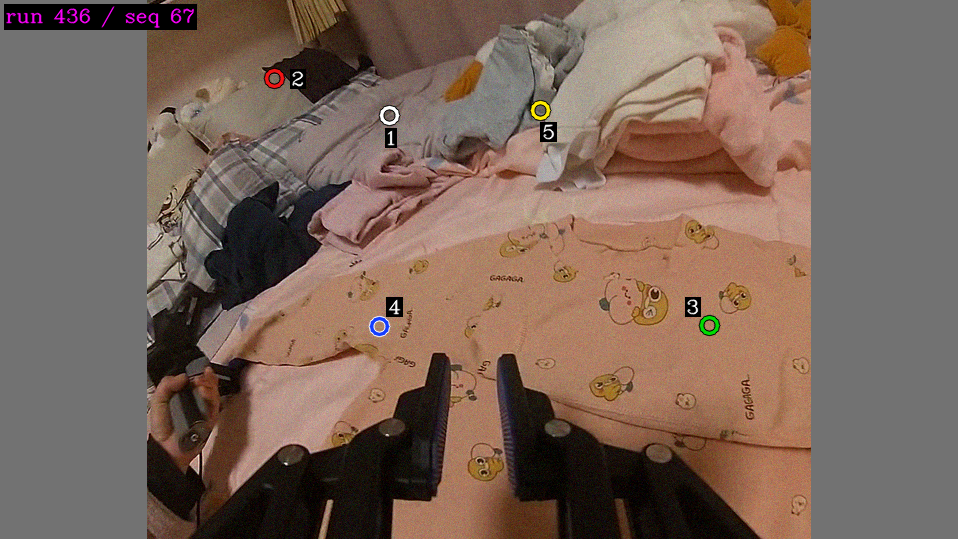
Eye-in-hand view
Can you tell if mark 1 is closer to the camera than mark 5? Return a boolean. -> False
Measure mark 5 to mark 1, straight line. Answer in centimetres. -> About 56.2 centimetres
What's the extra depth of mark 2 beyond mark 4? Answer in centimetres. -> About 65.1 centimetres
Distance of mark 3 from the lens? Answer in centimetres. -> About 18.2 centimetres
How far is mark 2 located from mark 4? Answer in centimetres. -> About 125.2 centimetres
